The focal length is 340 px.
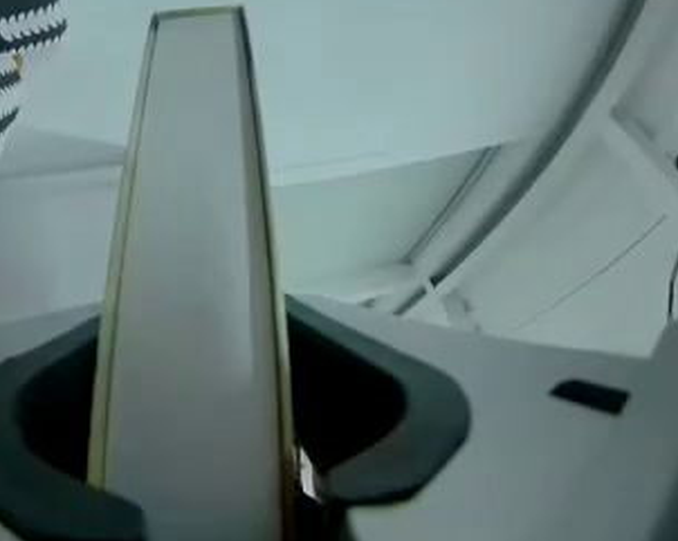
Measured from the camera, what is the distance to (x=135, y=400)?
8.0 cm

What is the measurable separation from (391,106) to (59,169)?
1.04 m

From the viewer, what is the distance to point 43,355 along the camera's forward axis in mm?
65

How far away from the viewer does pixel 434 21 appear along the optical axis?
795 millimetres

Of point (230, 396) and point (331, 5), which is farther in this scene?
point (331, 5)

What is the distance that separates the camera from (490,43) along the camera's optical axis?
97.5 cm

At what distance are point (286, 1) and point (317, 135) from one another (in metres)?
0.48

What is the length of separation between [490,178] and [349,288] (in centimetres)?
133.2

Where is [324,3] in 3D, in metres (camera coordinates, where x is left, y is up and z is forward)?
(-0.009, 0.570, 0.608)

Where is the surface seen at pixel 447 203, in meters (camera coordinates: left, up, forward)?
(-0.705, 0.396, 2.264)

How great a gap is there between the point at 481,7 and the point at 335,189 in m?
0.92

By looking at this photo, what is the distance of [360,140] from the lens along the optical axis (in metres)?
1.13

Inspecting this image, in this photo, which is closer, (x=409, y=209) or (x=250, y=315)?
(x=250, y=315)

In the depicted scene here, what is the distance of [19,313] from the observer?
21.51 inches

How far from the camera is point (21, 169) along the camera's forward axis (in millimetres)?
625

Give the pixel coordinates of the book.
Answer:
(198, 248)

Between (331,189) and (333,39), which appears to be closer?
(333,39)

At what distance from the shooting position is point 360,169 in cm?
129.5
